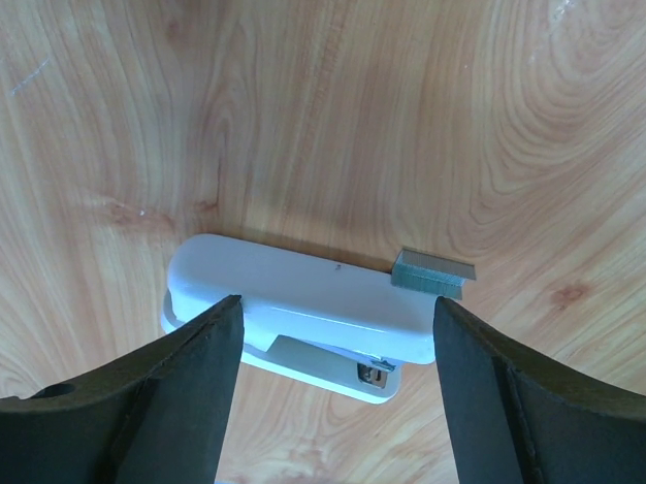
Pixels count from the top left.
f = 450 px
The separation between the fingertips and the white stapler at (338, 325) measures 0.8 cm.
